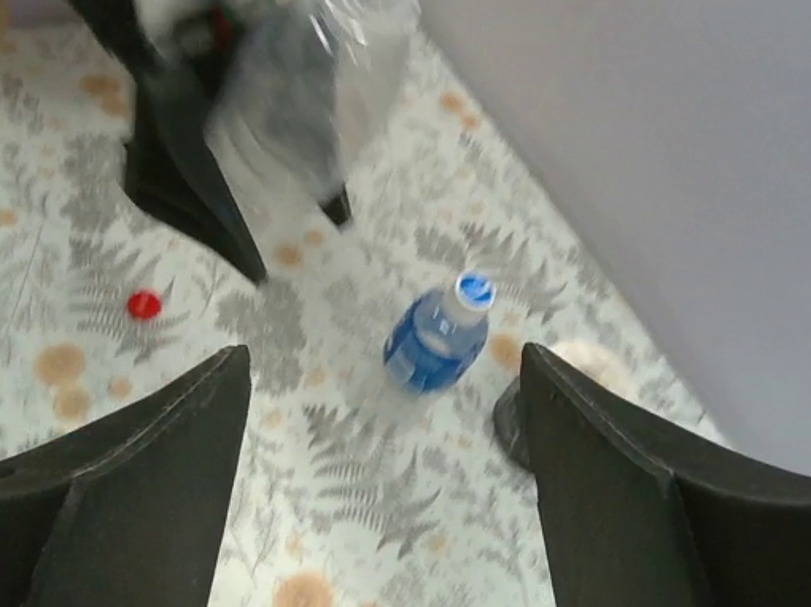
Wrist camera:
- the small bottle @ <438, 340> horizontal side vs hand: right
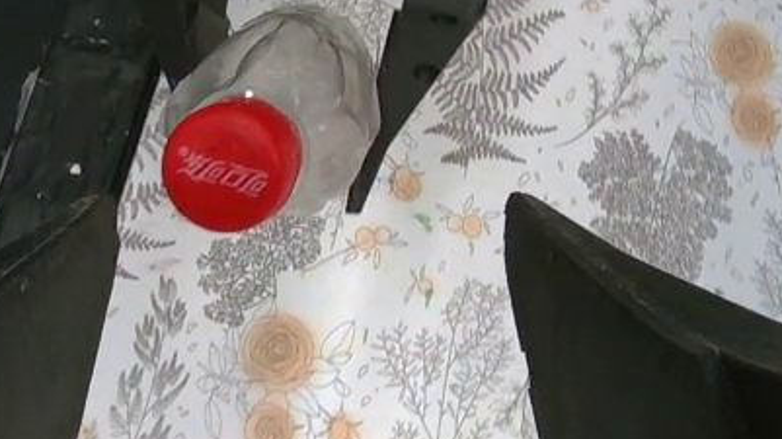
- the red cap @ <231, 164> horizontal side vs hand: left
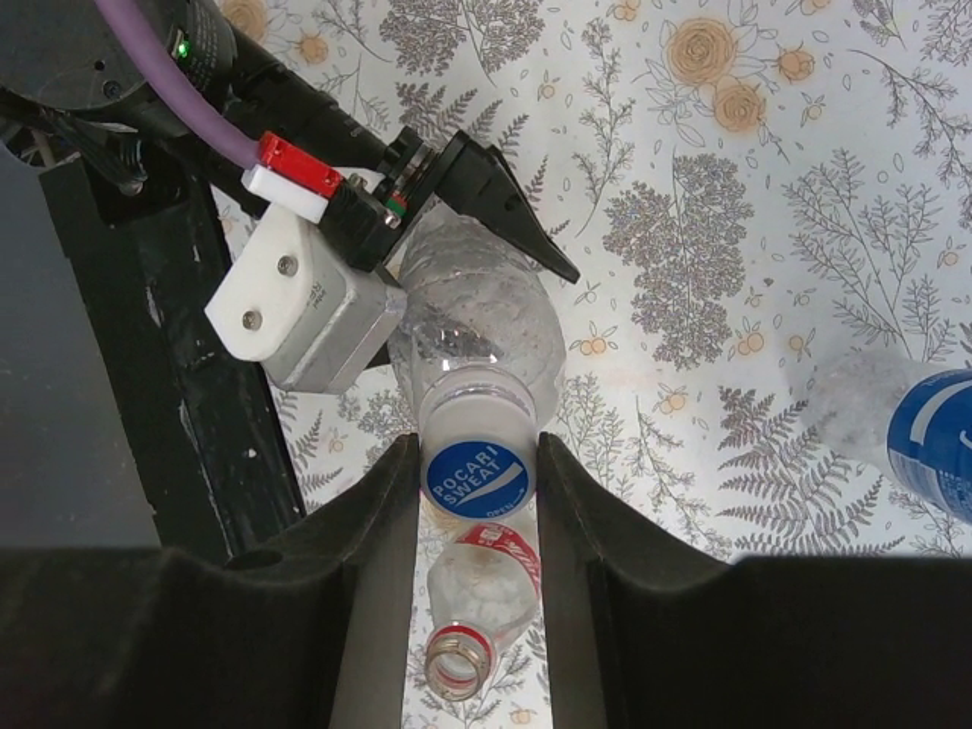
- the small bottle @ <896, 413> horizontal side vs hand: right
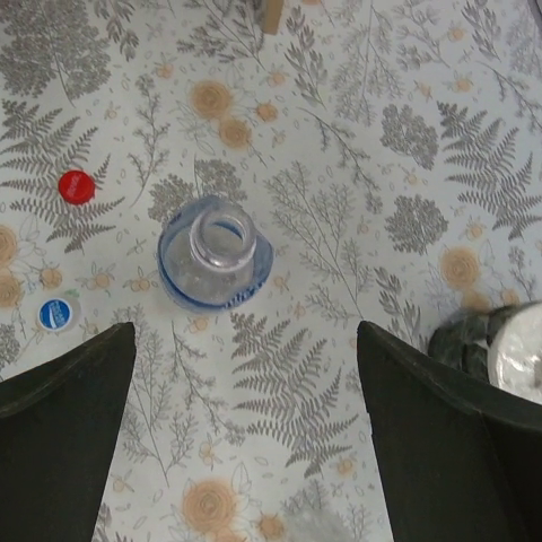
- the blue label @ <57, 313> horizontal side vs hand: left
